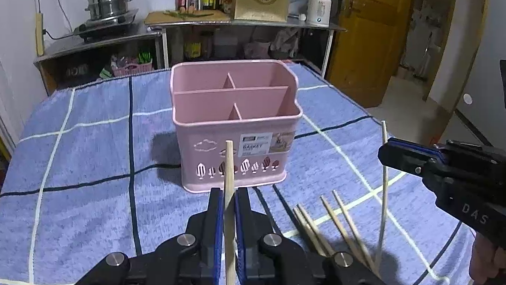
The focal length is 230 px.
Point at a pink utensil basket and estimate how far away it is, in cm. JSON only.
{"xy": [235, 131], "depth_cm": 24.8}
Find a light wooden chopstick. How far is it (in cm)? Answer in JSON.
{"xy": [229, 172], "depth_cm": 13.0}
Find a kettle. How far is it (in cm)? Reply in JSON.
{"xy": [319, 7], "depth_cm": 112.8}
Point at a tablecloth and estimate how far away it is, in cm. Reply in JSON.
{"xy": [83, 191], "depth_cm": 27.5}
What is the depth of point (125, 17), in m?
0.99
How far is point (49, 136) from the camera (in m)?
0.36
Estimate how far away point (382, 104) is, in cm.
197.7
